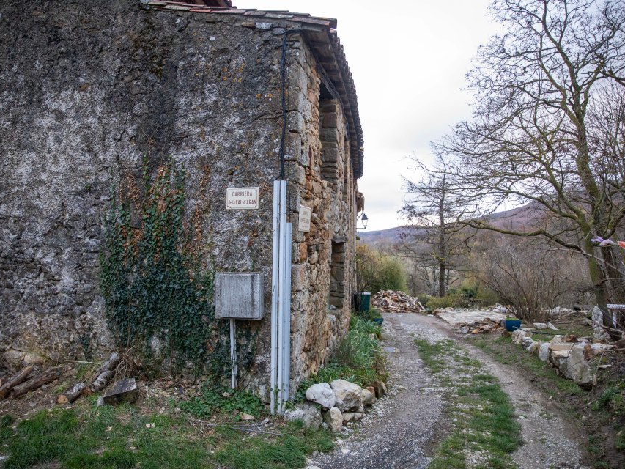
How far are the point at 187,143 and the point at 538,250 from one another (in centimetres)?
871

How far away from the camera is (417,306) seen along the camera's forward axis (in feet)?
60.3

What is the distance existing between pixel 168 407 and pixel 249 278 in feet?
5.18

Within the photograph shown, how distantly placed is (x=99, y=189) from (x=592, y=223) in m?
8.45

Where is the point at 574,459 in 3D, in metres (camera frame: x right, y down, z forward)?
(2.48, 2.13, 4.22)

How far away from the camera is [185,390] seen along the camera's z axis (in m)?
4.79

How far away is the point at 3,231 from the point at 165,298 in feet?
7.87

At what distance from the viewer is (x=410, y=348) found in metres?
9.65

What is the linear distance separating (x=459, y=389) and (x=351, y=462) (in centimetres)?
294

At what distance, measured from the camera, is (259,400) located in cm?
469

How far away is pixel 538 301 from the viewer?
11.4 m

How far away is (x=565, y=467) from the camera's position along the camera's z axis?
408 cm

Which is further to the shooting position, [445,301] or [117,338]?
[445,301]

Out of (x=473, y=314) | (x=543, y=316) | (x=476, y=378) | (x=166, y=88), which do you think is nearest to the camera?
(x=166, y=88)

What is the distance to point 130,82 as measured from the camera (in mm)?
5148

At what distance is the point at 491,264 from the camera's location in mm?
14164

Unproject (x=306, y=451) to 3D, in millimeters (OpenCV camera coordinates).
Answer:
(-58, 2047, 4137)

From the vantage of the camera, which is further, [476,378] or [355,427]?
[476,378]

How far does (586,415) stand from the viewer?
203 inches

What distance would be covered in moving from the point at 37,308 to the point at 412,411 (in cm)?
485

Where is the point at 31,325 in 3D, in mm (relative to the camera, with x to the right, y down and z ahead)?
(-3525, 1143, 5389)

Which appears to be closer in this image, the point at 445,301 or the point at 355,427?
the point at 355,427

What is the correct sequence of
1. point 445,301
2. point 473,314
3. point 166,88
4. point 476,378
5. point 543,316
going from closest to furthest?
point 166,88 → point 476,378 → point 543,316 → point 473,314 → point 445,301
